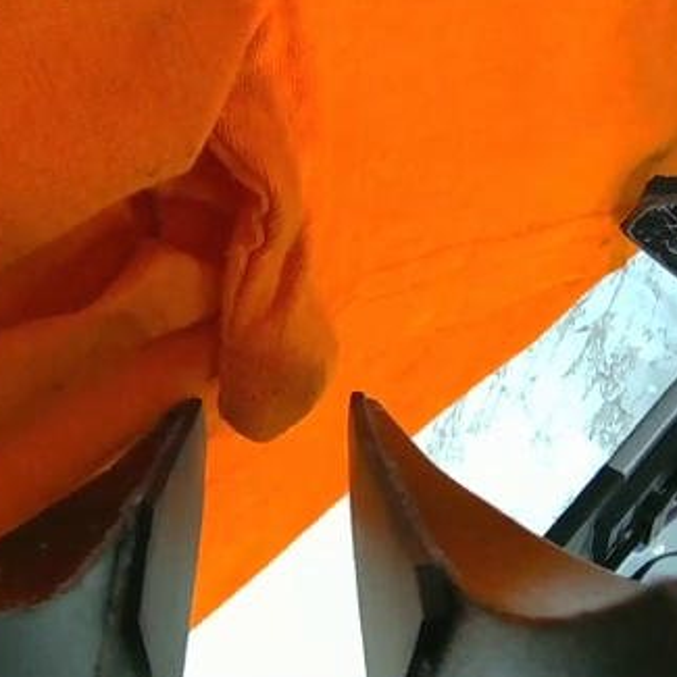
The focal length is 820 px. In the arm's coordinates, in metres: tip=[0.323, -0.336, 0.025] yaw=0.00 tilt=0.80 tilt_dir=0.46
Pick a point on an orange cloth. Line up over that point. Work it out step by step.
Orange cloth: at (30, 130)
Where the gripper would land: (271, 413)
Gap right in the image ≈ -0.037 m
Gap up in the image ≈ 0.062 m
Image right, in the arm's axes = (cos(yaw), sin(yaw)) = (cos(0.00), sin(0.00)) = (1.000, 0.000)
Image up, in the arm's axes = (-sin(yaw), cos(yaw)) = (0.000, 1.000)
Move = gap right × image right + gap up × image up = -0.037 × (1.000, 0.000) + 0.062 × (0.000, 1.000) = (-0.037, 0.062) m
Target = tip + move = (0.323, -0.336) + (-0.037, 0.062) = (0.286, -0.274) m
Distance to move = √((-0.037)² + 0.062²) = 0.072 m
Lined up to begin with (within 0.02 m)? 0.072 ≥ 0.02, so no
